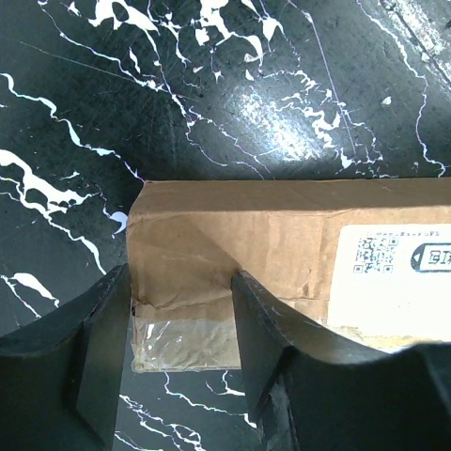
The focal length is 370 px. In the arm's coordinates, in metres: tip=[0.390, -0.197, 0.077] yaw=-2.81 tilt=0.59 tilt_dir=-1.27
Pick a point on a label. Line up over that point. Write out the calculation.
Label: pixel (410, 279)
Going straight down, the gripper lands at: (184, 276)
Error right in the image ≈ 0.091 m
Error up in the image ≈ 0.001 m
Image right, in the arm's axes = (cos(yaw), sin(yaw)) = (cos(-2.81), sin(-2.81)) = (-0.946, -0.326)
Image up, in the arm's axes = (-sin(yaw), cos(yaw)) = (0.326, -0.946)
Move = error right * image right + error up * image up = 0.091 * (-0.946, -0.326) + 0.001 * (0.326, -0.946) = (-0.086, -0.031) m
New position = tip + move = (0.390, -0.197) + (-0.086, -0.031) = (0.304, -0.228) m
Length of the move = sqrt((-0.086)^2 + (-0.031)^2) = 0.091 m
Lined up already (within 0.02 m)? 0.091 >= 0.02, so no
